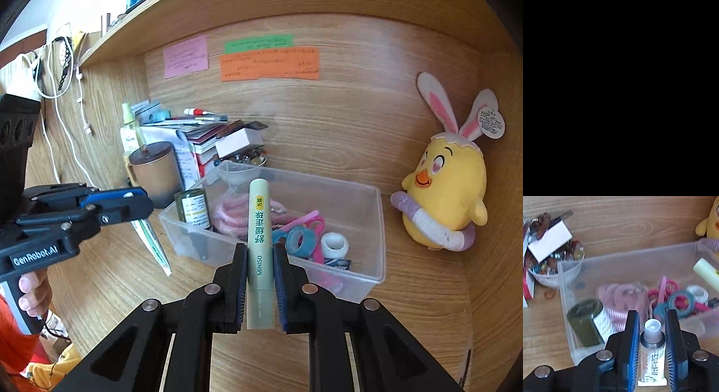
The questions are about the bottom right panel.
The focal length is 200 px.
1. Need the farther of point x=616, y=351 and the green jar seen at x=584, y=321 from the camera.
I think the green jar seen at x=584, y=321.
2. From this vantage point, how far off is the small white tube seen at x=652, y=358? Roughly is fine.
Approximately 12 centimetres.
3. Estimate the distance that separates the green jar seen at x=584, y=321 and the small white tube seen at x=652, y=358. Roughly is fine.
Just about 9 centimetres.
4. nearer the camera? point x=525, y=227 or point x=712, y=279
Closer: point x=712, y=279
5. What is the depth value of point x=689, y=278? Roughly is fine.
Point x=689, y=278 sits about 39 centimetres away.
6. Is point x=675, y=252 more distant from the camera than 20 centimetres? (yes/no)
Yes
